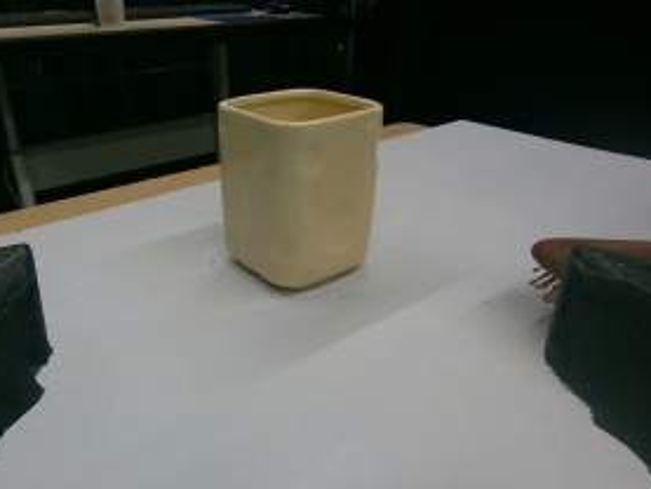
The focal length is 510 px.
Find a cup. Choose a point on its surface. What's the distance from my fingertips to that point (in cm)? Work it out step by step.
Where the fingertips would meet: at (283, 260), depth ≈ 10.8 cm
Cup: at (299, 184), depth ≈ 29.0 cm
Ahead = object depth − fingertip depth = 29.0 − 10.8 = 18.2 cm
Right of the fingertips ≈ 1.7 cm
Down from the fingertips ≈ -5.1 cm
Straight-line distance = √(ahead² + right² + down²) = √(18.2² + 1.7² + (-5.1)²) = 19.0 cm
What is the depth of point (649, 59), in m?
0.997
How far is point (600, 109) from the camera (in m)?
1.104
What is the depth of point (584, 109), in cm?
113.5
